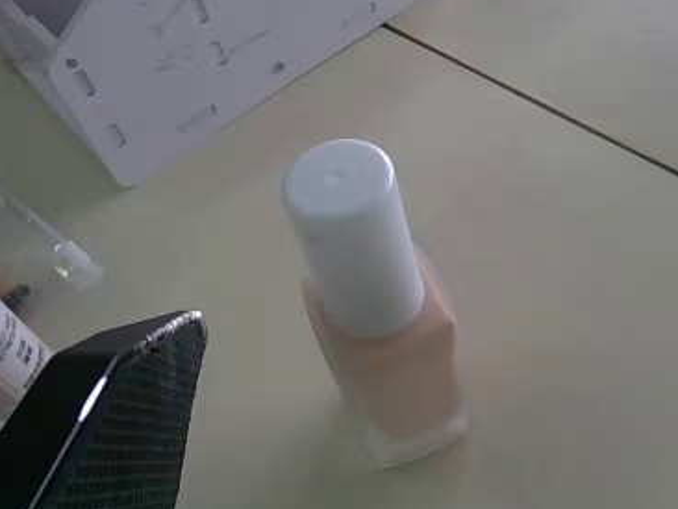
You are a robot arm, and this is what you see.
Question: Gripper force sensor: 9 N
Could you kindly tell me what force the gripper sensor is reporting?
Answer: The gripper force sensor is reporting 9 N.

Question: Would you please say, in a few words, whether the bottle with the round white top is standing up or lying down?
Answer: Standing upright

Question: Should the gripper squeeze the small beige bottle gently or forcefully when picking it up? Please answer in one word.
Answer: Gently

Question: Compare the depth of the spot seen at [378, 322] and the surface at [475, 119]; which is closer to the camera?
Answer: spot seen at [378, 322]

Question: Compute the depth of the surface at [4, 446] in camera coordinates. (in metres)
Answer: 0.064

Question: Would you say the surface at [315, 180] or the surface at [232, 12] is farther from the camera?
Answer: surface at [232, 12]

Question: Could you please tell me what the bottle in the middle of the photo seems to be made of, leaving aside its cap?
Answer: It seems to be made of clear glass or clear plastic.

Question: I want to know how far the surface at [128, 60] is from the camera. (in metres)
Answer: 0.286

